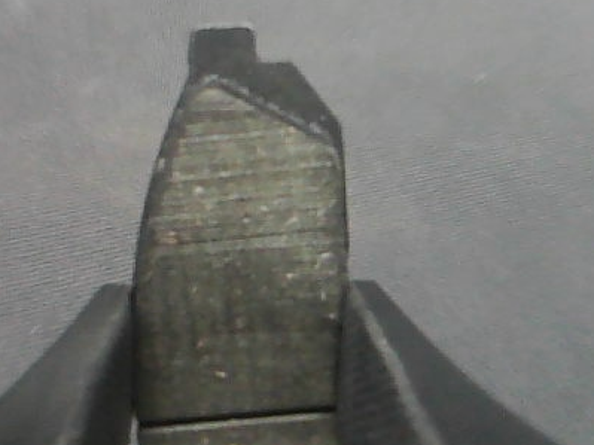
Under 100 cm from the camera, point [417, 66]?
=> Yes.
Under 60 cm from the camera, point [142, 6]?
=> Yes.
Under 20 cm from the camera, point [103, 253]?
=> No.
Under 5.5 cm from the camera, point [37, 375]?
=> No.
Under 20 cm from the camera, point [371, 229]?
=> No.
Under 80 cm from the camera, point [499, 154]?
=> Yes.
